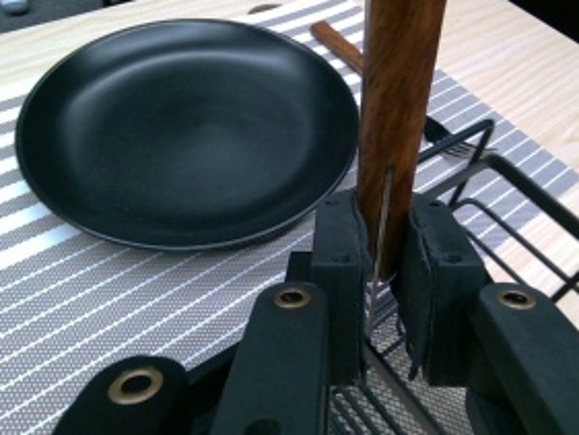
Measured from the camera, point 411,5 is 64 millimeters away.
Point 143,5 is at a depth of 416 millimeters.
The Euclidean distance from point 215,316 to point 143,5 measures 312 millimeters.
